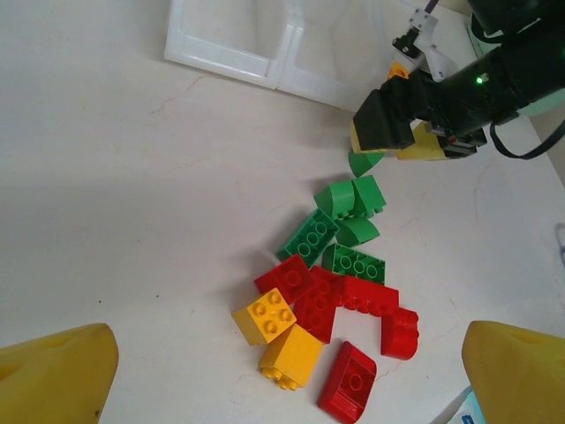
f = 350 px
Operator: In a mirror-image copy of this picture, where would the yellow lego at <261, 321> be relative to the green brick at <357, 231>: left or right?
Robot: right
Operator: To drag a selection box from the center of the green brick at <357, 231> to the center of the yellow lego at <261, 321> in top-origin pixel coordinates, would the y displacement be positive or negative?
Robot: positive
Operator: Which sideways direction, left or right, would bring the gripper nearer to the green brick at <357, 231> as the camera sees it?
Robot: right
